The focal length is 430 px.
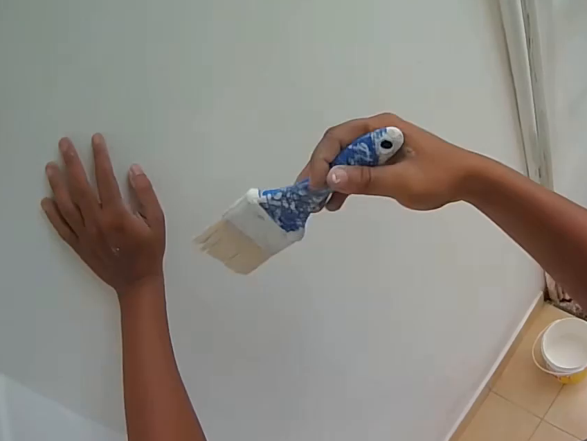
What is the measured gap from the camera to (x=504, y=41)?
68.8cm

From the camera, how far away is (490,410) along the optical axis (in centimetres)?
125.1

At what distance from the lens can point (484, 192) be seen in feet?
0.98

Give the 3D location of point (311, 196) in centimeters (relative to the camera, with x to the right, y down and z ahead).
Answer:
(1.4, -1.8, 34.0)

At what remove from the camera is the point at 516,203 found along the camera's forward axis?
296 mm

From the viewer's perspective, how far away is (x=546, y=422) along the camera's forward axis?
1.17 meters

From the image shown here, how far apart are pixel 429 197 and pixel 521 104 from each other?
2.122 ft

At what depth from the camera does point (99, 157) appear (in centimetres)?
37.5

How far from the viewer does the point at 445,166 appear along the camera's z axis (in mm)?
295

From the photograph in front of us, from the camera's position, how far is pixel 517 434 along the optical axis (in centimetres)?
118.7

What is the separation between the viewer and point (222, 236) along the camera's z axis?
0.38 m

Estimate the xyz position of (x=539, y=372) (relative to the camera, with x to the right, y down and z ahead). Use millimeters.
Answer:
(794, 538, 1207)

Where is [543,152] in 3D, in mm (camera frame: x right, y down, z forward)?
(593, -164, 891)
